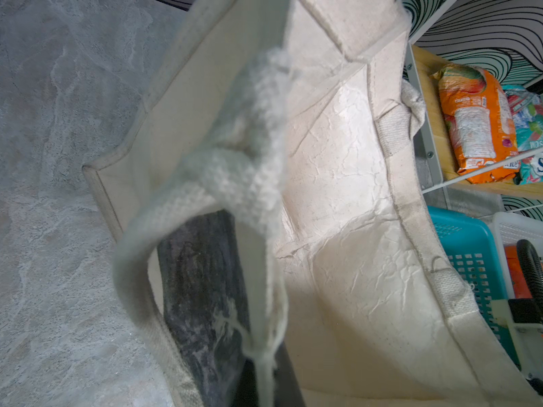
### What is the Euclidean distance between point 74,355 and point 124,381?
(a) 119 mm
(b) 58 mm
b

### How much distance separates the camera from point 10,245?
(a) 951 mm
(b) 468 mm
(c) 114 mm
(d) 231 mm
d

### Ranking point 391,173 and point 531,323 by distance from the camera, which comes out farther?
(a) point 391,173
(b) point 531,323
b

